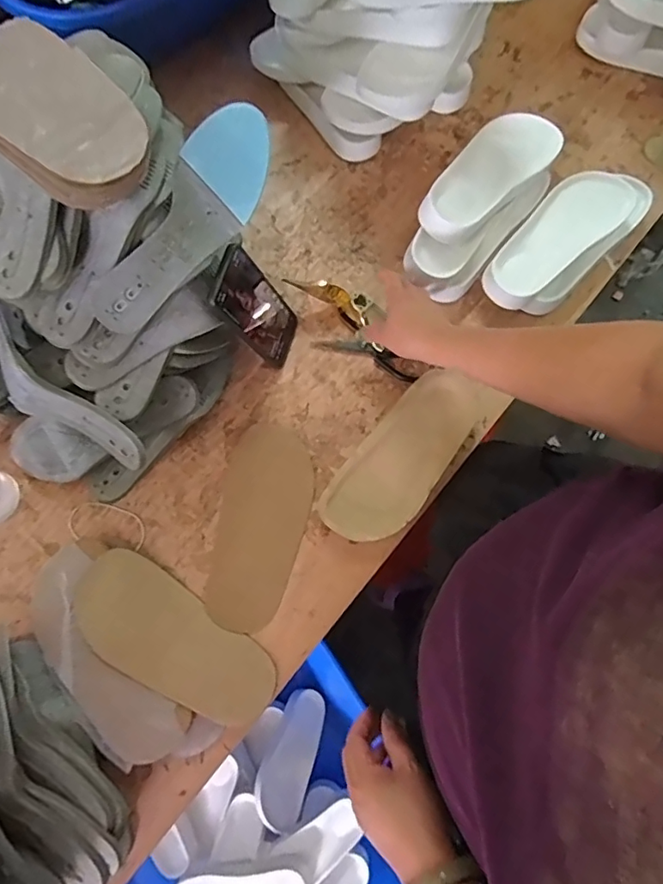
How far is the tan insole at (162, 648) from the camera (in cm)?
59.7
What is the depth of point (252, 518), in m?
0.642
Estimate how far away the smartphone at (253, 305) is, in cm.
62.7
